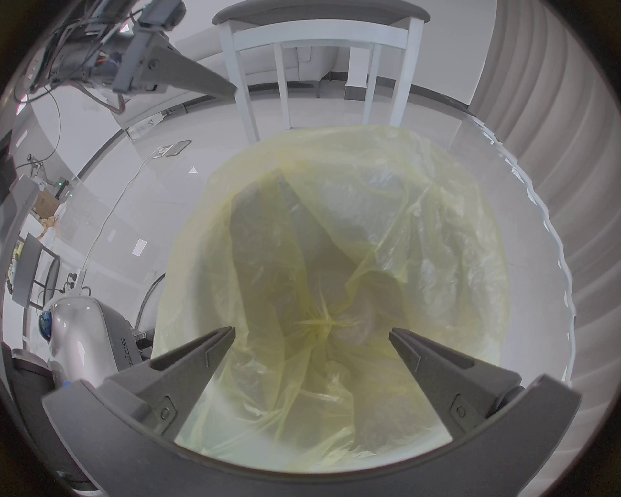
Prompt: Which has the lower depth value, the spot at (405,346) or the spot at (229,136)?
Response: The spot at (405,346)

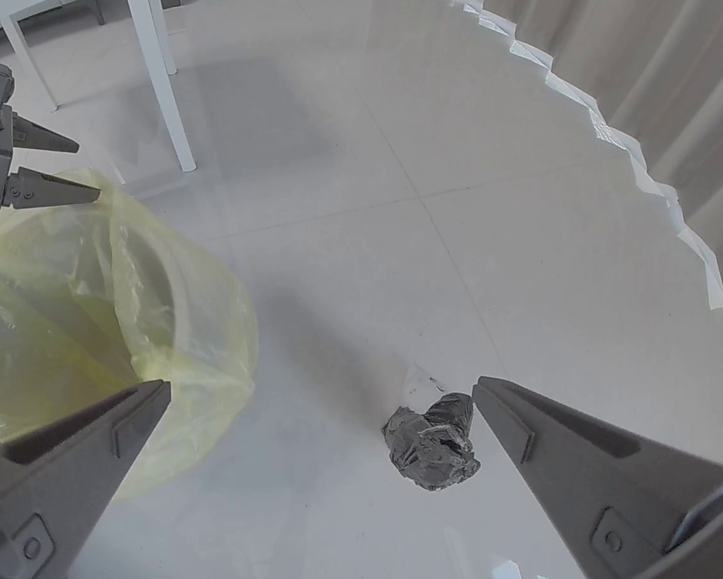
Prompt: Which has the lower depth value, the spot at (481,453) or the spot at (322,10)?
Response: The spot at (481,453)

